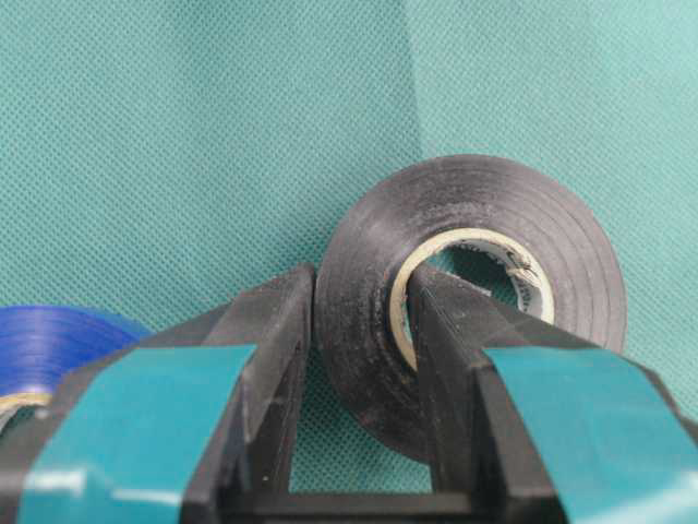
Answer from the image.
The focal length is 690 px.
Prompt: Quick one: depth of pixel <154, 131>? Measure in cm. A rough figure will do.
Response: 17cm or so.

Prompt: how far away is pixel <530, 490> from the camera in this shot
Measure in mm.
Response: 65mm from the camera.

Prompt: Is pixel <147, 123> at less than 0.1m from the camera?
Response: no

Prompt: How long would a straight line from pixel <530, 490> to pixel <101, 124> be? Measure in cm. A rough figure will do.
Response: It's about 14cm.

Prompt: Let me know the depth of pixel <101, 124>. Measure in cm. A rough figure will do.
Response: I'd estimate 17cm.

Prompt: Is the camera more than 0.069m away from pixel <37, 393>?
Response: yes

